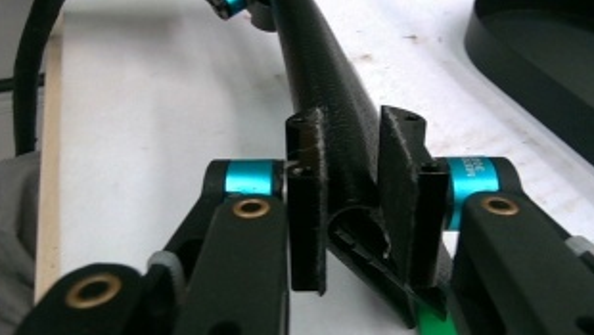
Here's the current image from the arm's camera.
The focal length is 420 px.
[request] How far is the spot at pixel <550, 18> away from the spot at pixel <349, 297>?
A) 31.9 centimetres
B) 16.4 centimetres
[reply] A) 31.9 centimetres
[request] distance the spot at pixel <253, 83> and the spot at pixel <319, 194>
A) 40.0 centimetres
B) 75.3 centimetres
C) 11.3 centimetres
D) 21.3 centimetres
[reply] D) 21.3 centimetres
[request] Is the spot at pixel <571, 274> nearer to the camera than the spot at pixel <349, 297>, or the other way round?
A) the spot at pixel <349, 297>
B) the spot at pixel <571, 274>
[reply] B) the spot at pixel <571, 274>
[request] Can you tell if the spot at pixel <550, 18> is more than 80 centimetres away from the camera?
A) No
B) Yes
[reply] A) No
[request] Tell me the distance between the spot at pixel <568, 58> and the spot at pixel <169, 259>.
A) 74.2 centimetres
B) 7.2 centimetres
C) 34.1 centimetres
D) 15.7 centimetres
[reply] C) 34.1 centimetres
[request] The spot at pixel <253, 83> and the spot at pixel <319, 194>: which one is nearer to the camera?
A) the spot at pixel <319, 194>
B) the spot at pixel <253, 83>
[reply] A) the spot at pixel <319, 194>
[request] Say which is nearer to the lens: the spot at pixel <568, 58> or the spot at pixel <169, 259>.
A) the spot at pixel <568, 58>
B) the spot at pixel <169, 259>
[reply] B) the spot at pixel <169, 259>
